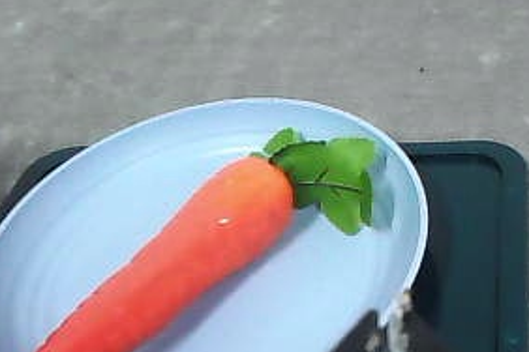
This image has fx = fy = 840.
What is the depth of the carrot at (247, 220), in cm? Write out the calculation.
Actual span ≈ 14.9 cm
Edge pixels: (63, 321), (374, 151)
Apparent span = √((374 − 63)² + (321 − 151)²) = 354 px
Depth = focal length × actual span / apparent span = 840 × 14.9 / 354 = 35.4 cm
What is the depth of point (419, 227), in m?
0.357
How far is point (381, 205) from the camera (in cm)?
38.9
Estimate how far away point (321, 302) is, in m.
0.365
